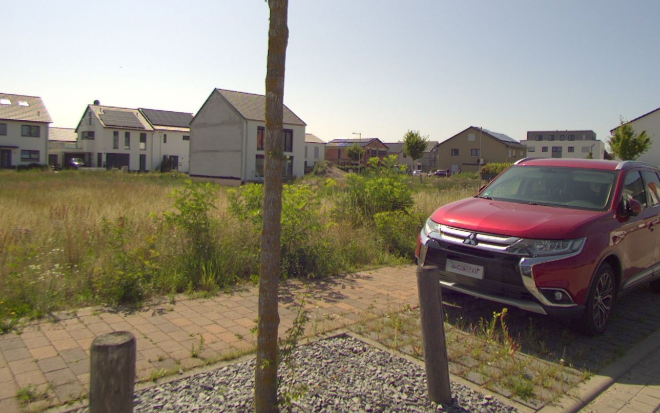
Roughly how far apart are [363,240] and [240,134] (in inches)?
1671

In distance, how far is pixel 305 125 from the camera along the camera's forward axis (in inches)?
2102

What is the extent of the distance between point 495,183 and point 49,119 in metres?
64.1

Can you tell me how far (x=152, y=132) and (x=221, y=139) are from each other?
20.5 metres

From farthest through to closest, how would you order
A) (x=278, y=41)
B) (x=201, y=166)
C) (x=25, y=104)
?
(x=25, y=104)
(x=201, y=166)
(x=278, y=41)

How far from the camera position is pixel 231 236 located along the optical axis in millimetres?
6423

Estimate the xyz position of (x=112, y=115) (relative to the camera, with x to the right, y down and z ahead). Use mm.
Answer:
(-29694, -11858, 64722)

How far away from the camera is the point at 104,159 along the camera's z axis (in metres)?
62.7

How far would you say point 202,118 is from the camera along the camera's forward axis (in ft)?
178

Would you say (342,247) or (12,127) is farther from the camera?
(12,127)

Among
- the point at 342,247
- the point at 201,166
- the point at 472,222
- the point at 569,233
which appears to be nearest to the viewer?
the point at 569,233

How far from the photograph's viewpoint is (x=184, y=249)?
593 cm

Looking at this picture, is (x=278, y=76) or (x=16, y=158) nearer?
(x=278, y=76)

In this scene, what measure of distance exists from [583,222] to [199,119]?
5418 cm

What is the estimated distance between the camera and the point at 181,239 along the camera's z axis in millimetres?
6092

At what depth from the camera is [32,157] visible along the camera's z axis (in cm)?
5729

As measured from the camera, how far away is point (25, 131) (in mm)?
56744

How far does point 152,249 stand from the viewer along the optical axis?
581cm

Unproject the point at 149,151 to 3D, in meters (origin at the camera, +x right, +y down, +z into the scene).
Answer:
(-25.17, -7.29, 66.60)

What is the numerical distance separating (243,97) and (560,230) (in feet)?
168

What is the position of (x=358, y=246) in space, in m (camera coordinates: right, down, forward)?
(0.42, 0.58, 7.42)

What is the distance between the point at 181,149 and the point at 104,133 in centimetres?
1084
